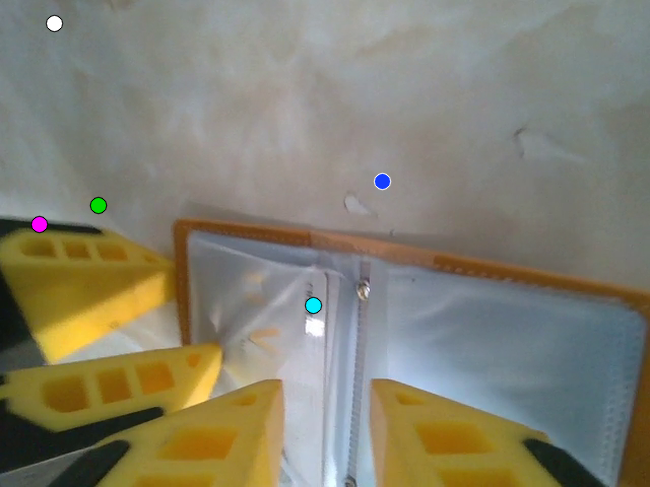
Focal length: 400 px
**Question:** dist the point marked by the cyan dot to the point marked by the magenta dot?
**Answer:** 10 cm

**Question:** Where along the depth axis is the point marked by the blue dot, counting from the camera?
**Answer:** 12 cm

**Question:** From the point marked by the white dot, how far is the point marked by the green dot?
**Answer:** 8 cm

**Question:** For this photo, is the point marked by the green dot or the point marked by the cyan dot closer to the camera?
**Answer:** The point marked by the cyan dot

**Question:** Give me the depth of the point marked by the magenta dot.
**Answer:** 14 cm

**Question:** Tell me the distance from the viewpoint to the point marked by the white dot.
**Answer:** 18 cm

